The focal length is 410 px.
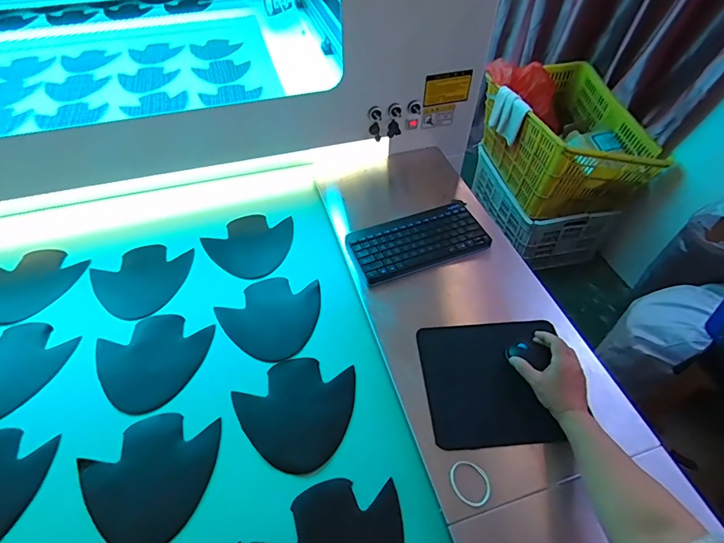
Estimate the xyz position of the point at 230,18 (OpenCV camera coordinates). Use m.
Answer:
(-0.590, -1.134, 1.862)

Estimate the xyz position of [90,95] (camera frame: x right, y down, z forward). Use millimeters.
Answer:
(-898, -582, 1369)

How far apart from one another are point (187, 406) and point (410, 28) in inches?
32.88

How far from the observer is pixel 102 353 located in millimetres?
742

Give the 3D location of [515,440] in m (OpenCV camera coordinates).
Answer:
(0.228, 0.251, 0.617)

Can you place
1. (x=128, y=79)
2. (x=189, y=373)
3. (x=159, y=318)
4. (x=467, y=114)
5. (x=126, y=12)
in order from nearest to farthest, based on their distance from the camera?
(x=189, y=373) → (x=159, y=318) → (x=467, y=114) → (x=128, y=79) → (x=126, y=12)

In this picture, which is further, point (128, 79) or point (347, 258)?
point (128, 79)

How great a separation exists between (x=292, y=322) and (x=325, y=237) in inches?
8.71

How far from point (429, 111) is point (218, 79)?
2.710 ft

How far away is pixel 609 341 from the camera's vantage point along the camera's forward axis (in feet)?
4.345

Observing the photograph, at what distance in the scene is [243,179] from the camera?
1106mm

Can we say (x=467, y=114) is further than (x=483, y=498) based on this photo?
Yes

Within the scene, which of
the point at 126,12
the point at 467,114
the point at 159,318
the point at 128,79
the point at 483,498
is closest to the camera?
the point at 483,498

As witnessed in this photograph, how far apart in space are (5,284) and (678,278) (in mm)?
1871

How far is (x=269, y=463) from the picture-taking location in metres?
0.625

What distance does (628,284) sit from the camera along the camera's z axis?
76.45 inches

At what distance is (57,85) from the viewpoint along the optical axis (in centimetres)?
140.3

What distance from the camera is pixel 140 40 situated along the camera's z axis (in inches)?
65.23

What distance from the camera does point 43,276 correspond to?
86.4 centimetres

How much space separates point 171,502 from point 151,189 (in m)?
0.755

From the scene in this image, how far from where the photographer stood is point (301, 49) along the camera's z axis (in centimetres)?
172.3

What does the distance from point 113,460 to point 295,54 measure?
64.47 inches

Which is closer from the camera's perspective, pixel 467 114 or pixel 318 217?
pixel 318 217
